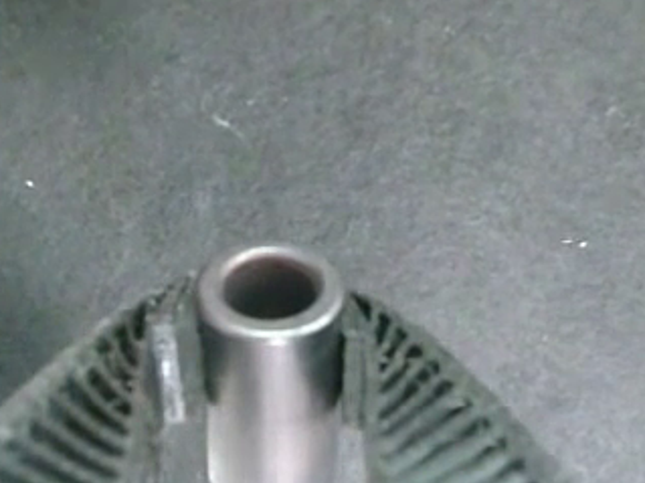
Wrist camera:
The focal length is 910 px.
Report the point-to-point distance between the surface at (474, 134) and the surface at (45, 463). approx 148 millimetres
Less than 100 millimetres from the camera: is that where the surface at (100, 134) is? no
Is the surface at (435, 415) nearer the camera than the surface at (445, 259), or is it the reverse? The surface at (435, 415).
Along the viewing direction, how far away is the surface at (490, 29)? 215 millimetres from the camera.
